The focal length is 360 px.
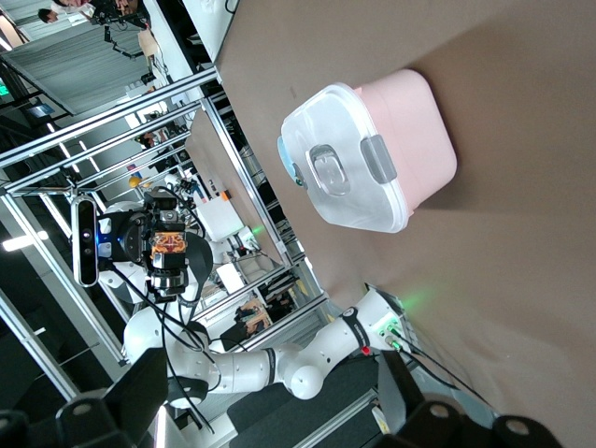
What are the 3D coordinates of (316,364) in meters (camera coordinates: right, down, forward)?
(0.052, 0.398, 1.020)

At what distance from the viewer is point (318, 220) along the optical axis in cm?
133.1

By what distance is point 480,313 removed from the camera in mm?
718

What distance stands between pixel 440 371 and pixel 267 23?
1063 mm

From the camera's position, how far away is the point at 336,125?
1.745ft

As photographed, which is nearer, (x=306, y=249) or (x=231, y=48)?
(x=231, y=48)

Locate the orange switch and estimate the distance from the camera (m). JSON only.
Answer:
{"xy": [168, 246], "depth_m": 0.475}

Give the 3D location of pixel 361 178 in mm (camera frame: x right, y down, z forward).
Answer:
(96, -69, 543)

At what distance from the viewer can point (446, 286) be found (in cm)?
78.5

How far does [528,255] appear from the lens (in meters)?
0.538

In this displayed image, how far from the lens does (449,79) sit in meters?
0.509

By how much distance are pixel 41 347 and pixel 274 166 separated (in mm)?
1190

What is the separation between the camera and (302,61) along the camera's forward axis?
0.856m

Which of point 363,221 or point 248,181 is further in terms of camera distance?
point 248,181

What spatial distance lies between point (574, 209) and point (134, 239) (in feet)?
1.873

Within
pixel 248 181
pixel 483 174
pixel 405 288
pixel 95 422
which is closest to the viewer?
pixel 95 422

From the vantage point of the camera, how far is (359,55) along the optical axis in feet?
2.163

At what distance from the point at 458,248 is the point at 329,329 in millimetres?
547
